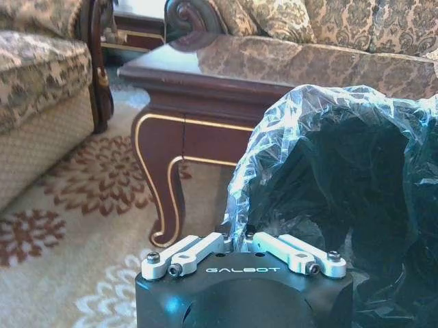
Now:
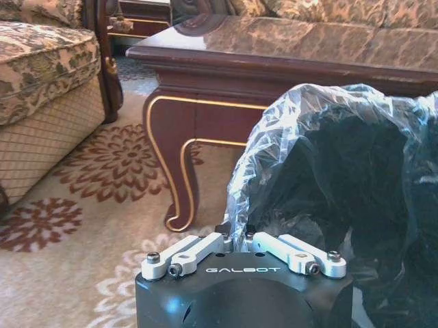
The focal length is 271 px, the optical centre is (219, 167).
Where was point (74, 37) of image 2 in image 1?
[66, 49]
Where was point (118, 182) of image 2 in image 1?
[104, 194]
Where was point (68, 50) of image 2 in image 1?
[60, 63]
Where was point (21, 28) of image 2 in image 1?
[13, 39]
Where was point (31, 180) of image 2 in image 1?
[14, 191]
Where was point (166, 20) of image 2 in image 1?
[160, 34]
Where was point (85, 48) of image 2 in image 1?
[77, 61]
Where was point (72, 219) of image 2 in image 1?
[54, 232]
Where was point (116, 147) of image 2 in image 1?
[103, 158]
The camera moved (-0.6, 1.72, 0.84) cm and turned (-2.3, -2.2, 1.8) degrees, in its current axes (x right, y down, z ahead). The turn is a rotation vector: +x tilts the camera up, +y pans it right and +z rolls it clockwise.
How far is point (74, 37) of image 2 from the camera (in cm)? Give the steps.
Same point in image 1: (66, 49)
Lens distortion: small
Without the rotation = (66, 49) rotated by (2.3, 2.2, -1.8) degrees = (73, 43)
Disparity in y = 43 - 37 = 6 px, too small to triangulate
Estimated depth ≈ 85.9 cm
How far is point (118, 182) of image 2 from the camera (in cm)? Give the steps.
Same point in image 1: (104, 194)
Lens distortion: small
Without the rotation = (104, 194) rotated by (2.3, 2.2, -1.8) degrees = (117, 186)
Disparity in y = 186 - 182 = 4 px, too small to triangulate
Estimated depth ≈ 99.3 cm
